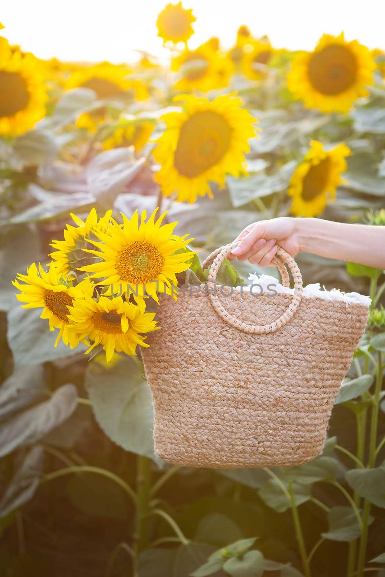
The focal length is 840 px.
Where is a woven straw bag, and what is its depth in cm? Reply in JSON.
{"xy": [248, 371], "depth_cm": 136.2}
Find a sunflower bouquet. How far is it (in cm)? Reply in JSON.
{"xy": [110, 279], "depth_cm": 128.3}
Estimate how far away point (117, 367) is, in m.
2.026
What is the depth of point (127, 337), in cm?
132.0
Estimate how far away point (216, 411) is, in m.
1.368
